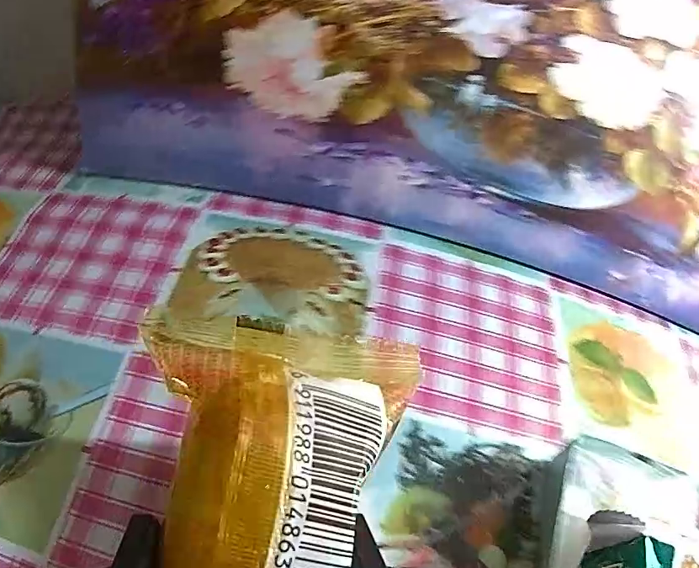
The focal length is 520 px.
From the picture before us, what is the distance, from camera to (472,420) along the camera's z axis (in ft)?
0.88

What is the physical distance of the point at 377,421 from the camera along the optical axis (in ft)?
0.36

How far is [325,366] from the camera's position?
118 millimetres

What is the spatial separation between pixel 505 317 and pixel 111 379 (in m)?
0.24

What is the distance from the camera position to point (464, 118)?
318 mm

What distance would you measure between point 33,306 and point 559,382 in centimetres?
32.5

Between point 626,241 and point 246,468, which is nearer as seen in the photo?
point 246,468

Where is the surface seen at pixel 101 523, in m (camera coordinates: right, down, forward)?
(-0.110, 0.106, 0.194)

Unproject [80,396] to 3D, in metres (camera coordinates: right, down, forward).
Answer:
(-0.138, 0.055, 0.235)

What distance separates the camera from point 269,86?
0.32m

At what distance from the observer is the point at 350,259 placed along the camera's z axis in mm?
334

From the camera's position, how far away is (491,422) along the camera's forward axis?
0.27 meters

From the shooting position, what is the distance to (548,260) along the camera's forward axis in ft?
1.18

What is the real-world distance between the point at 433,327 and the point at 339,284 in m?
0.06

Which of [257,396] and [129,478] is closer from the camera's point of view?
[257,396]

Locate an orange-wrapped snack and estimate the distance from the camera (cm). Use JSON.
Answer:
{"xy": [254, 533], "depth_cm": 8.3}

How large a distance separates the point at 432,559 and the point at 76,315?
23.6cm

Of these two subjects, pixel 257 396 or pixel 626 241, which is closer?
pixel 257 396
